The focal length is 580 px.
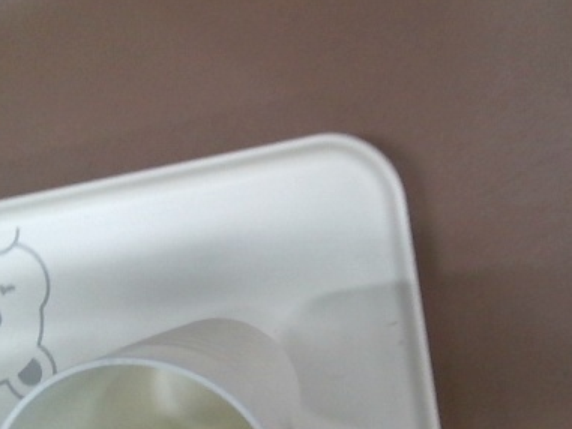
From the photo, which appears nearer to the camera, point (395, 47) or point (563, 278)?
point (563, 278)

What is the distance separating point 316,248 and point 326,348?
45 millimetres

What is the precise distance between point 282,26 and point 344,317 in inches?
5.22

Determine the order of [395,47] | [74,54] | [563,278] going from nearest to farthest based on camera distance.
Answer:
1. [563,278]
2. [395,47]
3. [74,54]

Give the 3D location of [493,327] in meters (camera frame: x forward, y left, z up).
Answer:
(0.238, -0.088, -0.048)

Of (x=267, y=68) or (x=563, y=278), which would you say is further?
(x=267, y=68)

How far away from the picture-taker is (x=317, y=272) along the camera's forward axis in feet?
0.838

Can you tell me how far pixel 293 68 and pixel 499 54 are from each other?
88 millimetres

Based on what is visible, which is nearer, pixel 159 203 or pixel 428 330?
pixel 428 330

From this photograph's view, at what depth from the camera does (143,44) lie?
28.5cm

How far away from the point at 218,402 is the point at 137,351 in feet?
0.288

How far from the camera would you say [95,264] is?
287 mm

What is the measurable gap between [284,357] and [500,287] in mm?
97

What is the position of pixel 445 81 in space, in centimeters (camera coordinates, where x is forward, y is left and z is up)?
(24.5, -6.7, 5.6)

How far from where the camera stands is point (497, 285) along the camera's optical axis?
0.779ft

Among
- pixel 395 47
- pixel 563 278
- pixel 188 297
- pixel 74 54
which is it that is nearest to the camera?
pixel 563 278

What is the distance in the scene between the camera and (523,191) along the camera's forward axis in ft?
0.771

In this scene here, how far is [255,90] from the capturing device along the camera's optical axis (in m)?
0.269

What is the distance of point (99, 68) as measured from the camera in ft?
0.957

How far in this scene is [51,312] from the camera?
0.965ft

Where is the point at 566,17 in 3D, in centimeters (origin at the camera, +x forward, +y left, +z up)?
(23.1, -11.3, 8.0)

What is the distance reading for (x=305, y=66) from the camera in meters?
0.262

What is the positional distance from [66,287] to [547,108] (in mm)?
236
